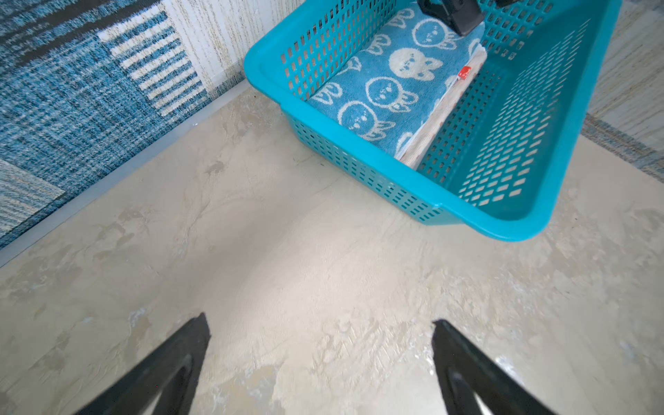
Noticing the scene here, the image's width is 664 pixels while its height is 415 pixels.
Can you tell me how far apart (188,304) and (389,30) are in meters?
0.405

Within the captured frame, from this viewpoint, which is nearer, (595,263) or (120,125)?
(595,263)

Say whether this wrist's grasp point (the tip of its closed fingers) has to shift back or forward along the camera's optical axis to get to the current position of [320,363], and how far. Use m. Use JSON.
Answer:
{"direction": "forward", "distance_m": 0.117}

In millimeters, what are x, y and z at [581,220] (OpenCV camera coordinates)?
(298, 21, 264)

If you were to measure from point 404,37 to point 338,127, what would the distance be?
0.237m

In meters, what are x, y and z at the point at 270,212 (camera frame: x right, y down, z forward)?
(-0.056, 0.013, 0.266)

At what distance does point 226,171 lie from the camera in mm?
286

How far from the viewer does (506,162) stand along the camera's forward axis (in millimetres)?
215

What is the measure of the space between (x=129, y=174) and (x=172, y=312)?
184mm

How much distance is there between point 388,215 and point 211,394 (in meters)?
0.232

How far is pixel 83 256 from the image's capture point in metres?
0.247

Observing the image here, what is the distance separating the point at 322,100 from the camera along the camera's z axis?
10.64 inches

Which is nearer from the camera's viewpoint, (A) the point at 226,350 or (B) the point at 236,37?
(A) the point at 226,350

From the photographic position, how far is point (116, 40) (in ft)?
0.786

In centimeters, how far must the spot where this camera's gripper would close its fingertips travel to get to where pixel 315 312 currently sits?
14.3

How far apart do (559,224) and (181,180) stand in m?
0.442

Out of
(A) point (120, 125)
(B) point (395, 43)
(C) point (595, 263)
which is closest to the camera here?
(C) point (595, 263)

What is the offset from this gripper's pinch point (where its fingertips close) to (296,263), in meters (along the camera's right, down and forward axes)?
(-0.024, 0.011, 0.151)

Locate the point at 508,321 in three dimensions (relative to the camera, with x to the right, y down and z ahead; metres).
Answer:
(0.184, 0.110, 0.225)

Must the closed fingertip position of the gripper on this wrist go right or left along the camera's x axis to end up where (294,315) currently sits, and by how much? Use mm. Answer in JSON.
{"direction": "left", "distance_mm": 23}

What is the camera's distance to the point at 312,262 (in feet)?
0.805

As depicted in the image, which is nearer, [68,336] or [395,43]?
[68,336]

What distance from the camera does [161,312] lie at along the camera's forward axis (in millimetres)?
227

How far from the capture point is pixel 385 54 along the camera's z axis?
1.027 ft

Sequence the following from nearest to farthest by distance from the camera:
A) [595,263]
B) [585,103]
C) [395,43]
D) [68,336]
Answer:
1. [585,103]
2. [68,336]
3. [595,263]
4. [395,43]

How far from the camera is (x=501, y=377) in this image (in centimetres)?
6.3

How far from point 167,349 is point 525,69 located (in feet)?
1.512
